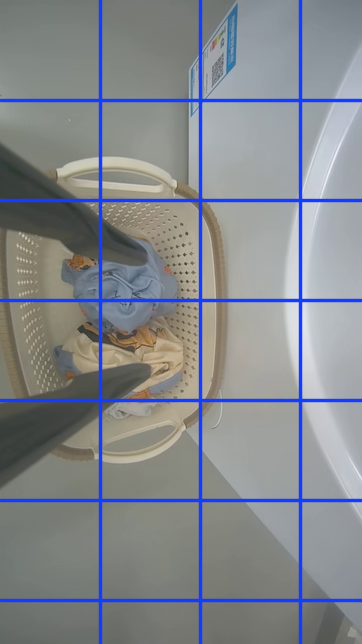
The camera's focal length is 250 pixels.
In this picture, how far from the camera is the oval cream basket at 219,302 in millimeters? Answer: 305
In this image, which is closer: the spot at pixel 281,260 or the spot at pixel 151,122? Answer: spot at pixel 281,260
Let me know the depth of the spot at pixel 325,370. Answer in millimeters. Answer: 210
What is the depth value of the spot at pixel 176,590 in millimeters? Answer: 550
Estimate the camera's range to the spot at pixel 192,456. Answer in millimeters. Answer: 495
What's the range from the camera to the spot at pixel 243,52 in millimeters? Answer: 240
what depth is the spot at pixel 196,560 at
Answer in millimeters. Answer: 561
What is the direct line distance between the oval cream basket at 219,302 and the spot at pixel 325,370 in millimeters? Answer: 139
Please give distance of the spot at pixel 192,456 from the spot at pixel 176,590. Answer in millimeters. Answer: 362
